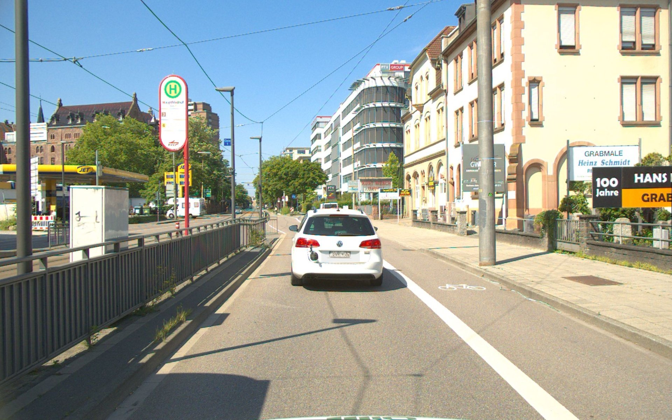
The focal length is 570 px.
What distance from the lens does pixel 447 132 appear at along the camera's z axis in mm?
39243

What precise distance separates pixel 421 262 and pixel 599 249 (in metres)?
4.39

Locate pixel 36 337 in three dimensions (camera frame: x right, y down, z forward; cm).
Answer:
(-239, 98, 444)

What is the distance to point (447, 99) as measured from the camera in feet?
129

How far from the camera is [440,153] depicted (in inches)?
1627

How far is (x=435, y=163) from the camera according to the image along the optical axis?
43.0 metres

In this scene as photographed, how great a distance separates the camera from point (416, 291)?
9.94 m

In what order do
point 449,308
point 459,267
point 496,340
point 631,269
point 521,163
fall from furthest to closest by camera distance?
point 521,163, point 459,267, point 631,269, point 449,308, point 496,340

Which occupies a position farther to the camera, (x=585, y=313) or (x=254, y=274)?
(x=254, y=274)

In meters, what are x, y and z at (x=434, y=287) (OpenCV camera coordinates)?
(1.72, 1.43, 10.46)

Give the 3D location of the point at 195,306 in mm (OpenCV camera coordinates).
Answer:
(-1974, 1285, 7652)

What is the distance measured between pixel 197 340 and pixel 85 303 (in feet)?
4.30

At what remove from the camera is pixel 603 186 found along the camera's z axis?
15.1m

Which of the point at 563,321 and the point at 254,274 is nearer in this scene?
the point at 563,321

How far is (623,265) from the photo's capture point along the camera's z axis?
12188 mm

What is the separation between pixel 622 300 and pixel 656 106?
24.3 meters

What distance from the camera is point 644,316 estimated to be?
718 cm

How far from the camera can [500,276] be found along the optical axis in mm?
11627

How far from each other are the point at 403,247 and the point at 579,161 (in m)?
6.51

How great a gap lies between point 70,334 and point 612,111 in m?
28.8

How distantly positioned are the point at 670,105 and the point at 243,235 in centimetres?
2337

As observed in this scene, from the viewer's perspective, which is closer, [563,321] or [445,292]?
[563,321]

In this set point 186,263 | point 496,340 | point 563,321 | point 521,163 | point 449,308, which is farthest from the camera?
point 521,163
